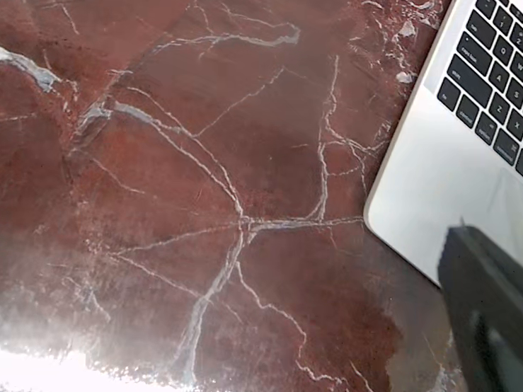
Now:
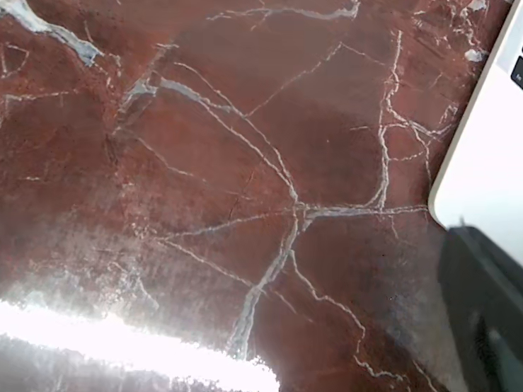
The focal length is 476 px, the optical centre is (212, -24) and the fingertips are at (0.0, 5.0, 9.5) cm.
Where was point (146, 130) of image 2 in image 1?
[101, 151]
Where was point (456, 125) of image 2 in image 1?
[388, 142]
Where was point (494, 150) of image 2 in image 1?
[426, 163]
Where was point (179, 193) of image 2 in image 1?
[131, 210]
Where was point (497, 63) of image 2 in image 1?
[424, 84]
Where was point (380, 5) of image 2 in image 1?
[319, 32]
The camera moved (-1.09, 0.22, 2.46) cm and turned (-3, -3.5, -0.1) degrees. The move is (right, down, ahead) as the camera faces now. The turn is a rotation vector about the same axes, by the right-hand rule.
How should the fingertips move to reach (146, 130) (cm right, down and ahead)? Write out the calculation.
Match in image 1: (101, 151)
Lens distortion: small, but non-square pixels can throw off triangulation
Depth: about 22.8 cm
Right of the camera: about -3.2 cm
Down from the camera: about 6.9 cm
Offset = (right, down, depth) - fingertips = (-3.2, 6.9, 22.8) - (0.0, 5.0, 9.5) = (-3.2, 1.9, 13.3) cm
Between the fingers? no
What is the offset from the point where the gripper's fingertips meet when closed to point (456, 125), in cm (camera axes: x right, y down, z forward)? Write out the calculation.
Match in image 1: (388, 142)
Lens distortion: small
With the camera's turn undone = (388, 142) rotated by (3, 3.5, 0.1) degrees = (418, 119)
Disparity in x = 418 - 456 = -38 px
Pixels from centre = 418 - 212 = 206 px
Depth = (focal length * move right - pixels from centre * move ahead) / disparity = (476 * (-1.09) - 206 * 2.46) / (-38) = (-518.84 - 506.76) / (-38) = -1025.6 / (-38) = 27.0 cm
Right of the camera: about 13.8 cm
Down from the camera: about 8.0 cm
Offset = (right, down, depth) - fingertips = (13.8, 8.0, 27.0) - (0.0, 5.0, 9.5) = (13.8, 3.0, 17.5) cm
Between the fingers? no
